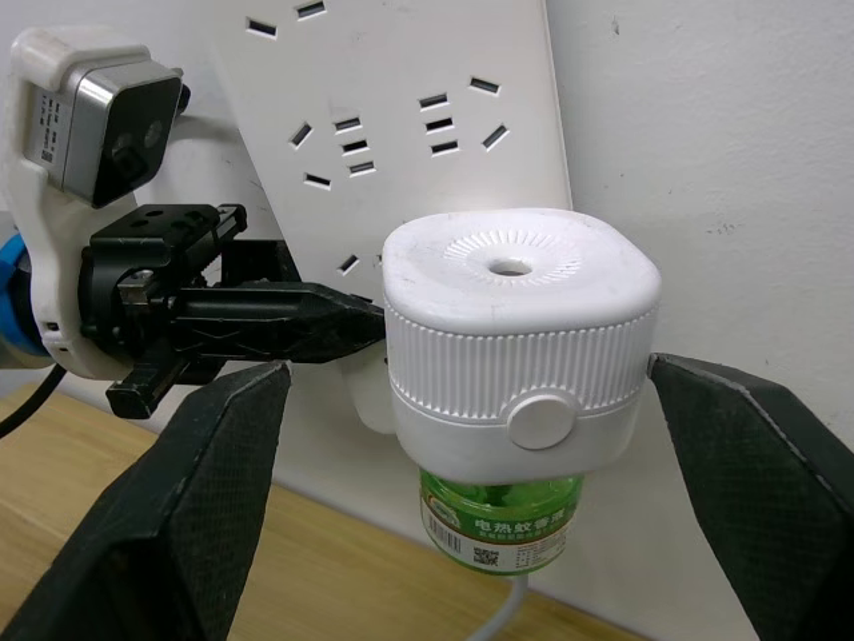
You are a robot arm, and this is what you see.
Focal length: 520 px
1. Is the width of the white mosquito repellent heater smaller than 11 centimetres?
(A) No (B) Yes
(B)
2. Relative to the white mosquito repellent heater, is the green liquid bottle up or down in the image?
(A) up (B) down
(B)
